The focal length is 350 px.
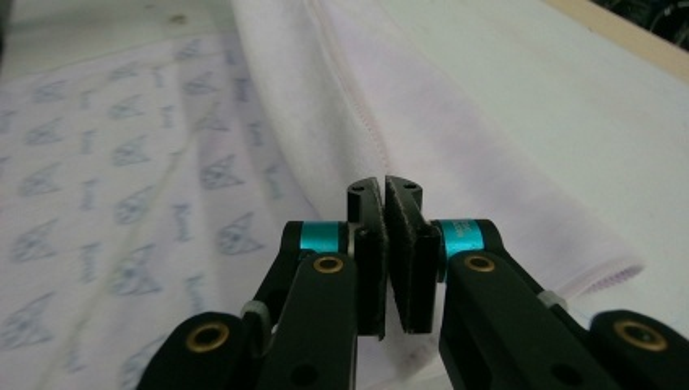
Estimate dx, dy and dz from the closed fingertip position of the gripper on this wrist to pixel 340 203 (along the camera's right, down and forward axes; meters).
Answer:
(-0.011, -0.002, 0.066)

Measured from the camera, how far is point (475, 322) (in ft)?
0.19

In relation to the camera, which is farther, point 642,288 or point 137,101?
point 137,101

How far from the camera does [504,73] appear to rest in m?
0.28

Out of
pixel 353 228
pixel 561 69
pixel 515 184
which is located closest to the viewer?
pixel 353 228

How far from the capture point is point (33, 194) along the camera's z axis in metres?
0.23

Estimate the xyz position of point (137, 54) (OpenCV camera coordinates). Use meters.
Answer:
(-0.193, -0.131, 0.328)

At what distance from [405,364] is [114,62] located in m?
0.35

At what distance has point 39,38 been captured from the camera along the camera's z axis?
0.36 metres

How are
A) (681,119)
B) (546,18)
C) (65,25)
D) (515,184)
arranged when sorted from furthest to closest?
1. (65,25)
2. (546,18)
3. (681,119)
4. (515,184)

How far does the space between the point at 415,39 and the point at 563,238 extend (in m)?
0.21

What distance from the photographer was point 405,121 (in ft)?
0.77

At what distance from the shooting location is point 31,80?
1.029 feet

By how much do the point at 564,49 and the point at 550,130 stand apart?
0.11 m

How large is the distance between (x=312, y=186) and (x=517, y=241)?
114mm

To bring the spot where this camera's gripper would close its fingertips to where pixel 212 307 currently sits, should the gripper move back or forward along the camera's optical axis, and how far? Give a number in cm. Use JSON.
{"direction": "forward", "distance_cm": 6.7}

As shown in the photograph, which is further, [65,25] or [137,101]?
[65,25]

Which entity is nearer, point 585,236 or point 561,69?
point 585,236

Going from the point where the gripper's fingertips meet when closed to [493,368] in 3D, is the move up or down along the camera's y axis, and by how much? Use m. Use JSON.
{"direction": "down", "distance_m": 0.019}

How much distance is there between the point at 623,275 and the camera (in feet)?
0.59

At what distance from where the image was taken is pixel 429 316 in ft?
0.27

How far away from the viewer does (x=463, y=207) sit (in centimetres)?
20.3

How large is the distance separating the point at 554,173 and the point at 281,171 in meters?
0.17

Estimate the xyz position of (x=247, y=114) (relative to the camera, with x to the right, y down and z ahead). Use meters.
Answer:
(-0.072, -0.060, 0.264)

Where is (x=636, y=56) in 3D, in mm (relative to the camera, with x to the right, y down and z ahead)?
(240, -114, 288)

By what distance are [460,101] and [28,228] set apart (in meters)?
0.28

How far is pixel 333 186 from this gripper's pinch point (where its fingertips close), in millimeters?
72
